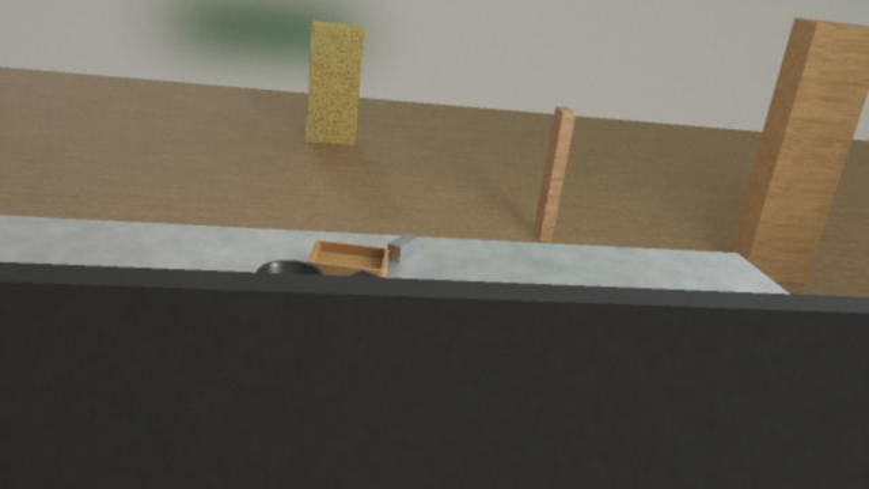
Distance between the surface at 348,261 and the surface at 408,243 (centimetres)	9
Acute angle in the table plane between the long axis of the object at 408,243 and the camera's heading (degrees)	24
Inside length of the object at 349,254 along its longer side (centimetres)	9
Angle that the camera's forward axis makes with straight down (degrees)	68
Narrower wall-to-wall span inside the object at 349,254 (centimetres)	7
